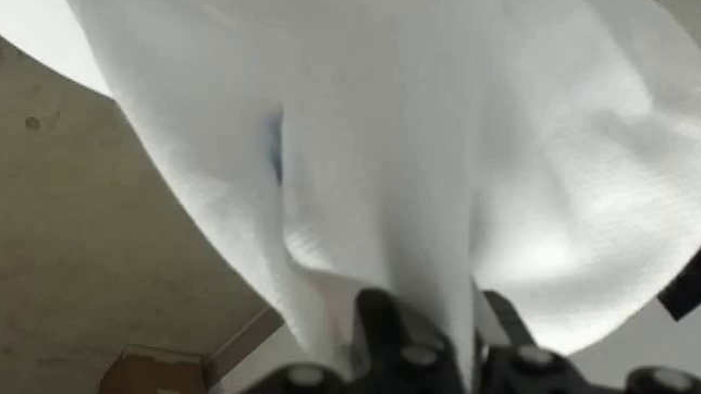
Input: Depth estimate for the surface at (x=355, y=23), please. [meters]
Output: 0.19
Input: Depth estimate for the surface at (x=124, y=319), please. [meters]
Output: 2.49
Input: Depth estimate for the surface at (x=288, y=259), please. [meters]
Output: 0.18
